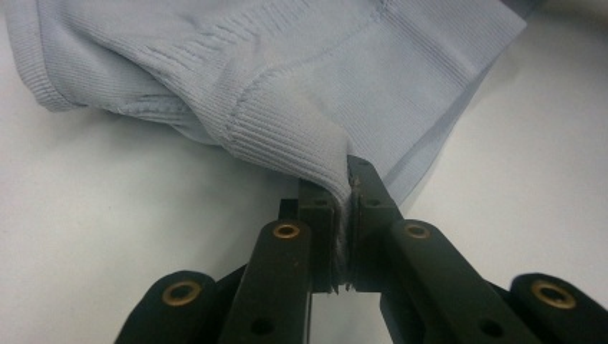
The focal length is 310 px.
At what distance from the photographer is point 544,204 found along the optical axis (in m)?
0.14

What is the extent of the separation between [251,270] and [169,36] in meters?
0.09

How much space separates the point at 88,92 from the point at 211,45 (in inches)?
1.76

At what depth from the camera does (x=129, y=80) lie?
0.347 feet

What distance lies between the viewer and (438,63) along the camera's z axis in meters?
0.15

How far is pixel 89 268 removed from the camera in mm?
119

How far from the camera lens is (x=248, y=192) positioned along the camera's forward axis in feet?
0.44

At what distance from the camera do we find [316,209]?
8.1 cm

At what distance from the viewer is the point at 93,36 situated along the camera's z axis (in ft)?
0.33

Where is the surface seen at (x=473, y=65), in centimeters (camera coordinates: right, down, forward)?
(8.7, -5.4, 15.6)

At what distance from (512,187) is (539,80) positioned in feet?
0.24

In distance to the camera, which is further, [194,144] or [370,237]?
[194,144]

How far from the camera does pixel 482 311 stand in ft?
0.17

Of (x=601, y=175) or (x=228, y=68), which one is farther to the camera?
(x=601, y=175)

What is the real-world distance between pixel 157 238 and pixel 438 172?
125mm

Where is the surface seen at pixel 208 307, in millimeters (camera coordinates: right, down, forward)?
(-17, 25, 56)

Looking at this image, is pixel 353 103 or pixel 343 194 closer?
pixel 343 194

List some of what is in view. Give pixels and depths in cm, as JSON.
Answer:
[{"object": "ribbed hem", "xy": [309, 154], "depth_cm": 9.1}]
